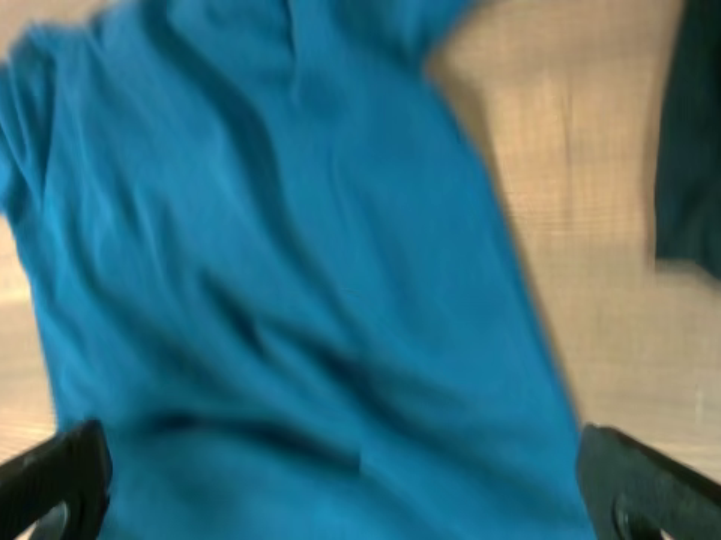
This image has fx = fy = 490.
> Say the depth of pixel (179, 302). Use a full sentence.
Relative to the camera, pixel (179, 302) sits at a depth of 41.6 centimeters.
> is pixel (90, 311) more distant from the lens than pixel (472, 44)
Return a boolean.
true
> Based on this photo, what's the distance between pixel (670, 81) and pixel (184, 110)? Use a full sentence.
The direct distance between pixel (670, 81) and pixel (184, 110) works out to 35.3 centimeters.
> Camera-to-pixel (502, 159) range? Use a full sentence.
Relative to the camera, pixel (502, 159) sits at a depth of 30.2 centimeters.
> How far does pixel (184, 110) lie from the point of view of this shot? Use a full sentence.
The distance between the lens and pixel (184, 110) is 41.2 centimeters.
> what depth is pixel (670, 81) at
Use a full sentence.
Relative to the camera, pixel (670, 81) sits at a depth of 25.8 centimeters.
> What is the depth value of pixel (199, 470)? Use a full sentence.
Seen from the camera, pixel (199, 470) lies at a depth of 40.1 centimeters.
> Measure pixel (502, 159) to pixel (179, 302), straight line. Use a full sentence.
Pixel (179, 302) lies at a distance from pixel (502, 159) of about 28.5 centimeters.
